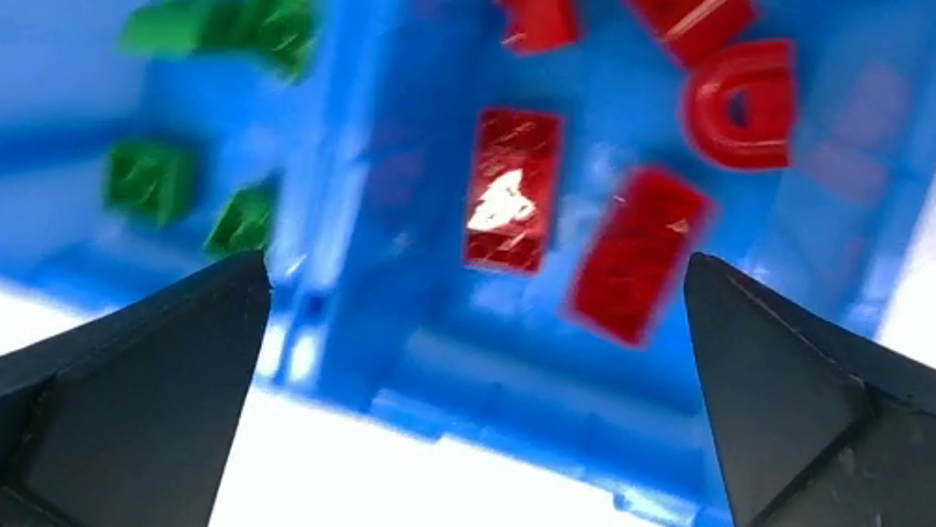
[request] Which direction of camera yaw, left or right, would take the small green lego seen at (x=152, y=172) farther from the middle of the image?
[reply] right
[request] Swiping the small green lego seen at (x=152, y=172) toward the gripper: right or left, from the camera's view?
[reply] right
